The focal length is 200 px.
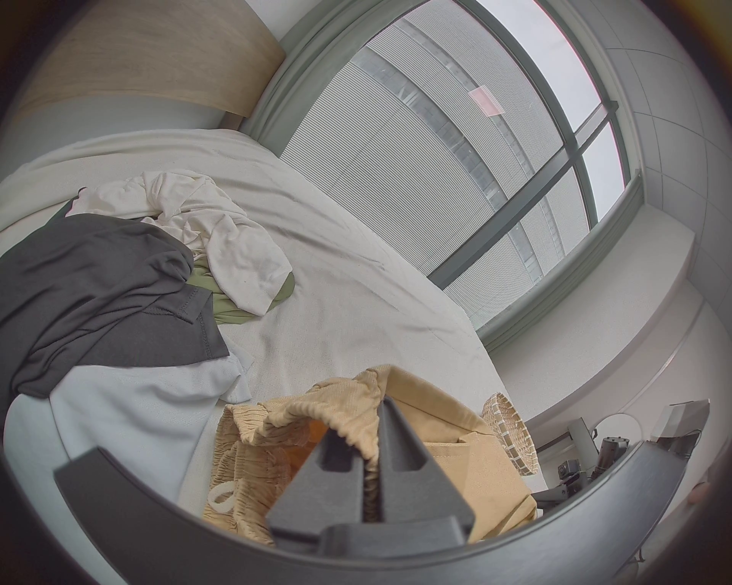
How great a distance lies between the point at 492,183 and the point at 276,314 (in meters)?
1.509

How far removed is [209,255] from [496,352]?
2.215 meters

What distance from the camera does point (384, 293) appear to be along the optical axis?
59.0 centimetres

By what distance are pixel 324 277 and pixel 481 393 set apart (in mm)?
680

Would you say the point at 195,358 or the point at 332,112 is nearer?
the point at 195,358

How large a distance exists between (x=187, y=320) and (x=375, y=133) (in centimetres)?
122.2

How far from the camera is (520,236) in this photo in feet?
3.967

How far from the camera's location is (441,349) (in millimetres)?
613

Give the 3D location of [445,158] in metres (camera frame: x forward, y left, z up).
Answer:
(1.010, -0.492, 0.820)

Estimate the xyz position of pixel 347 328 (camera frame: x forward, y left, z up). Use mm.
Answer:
(367, 34, -67)

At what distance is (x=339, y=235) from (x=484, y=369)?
2.952ft

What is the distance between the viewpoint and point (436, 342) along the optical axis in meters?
0.616

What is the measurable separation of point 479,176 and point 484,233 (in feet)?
1.315

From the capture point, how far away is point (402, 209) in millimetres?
1197

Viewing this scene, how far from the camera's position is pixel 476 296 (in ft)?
4.904

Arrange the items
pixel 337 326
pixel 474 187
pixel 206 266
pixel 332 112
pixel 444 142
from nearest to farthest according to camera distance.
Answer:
pixel 206 266 < pixel 337 326 < pixel 332 112 < pixel 444 142 < pixel 474 187

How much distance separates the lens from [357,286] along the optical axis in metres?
0.504

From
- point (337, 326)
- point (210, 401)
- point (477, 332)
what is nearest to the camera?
point (210, 401)

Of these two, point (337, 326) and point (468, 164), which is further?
point (468, 164)

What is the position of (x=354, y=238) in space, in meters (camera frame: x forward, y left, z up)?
(0.771, 0.044, 0.217)

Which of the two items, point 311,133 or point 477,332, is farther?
point 477,332

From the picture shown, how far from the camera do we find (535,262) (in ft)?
4.348

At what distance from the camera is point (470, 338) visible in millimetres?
1061
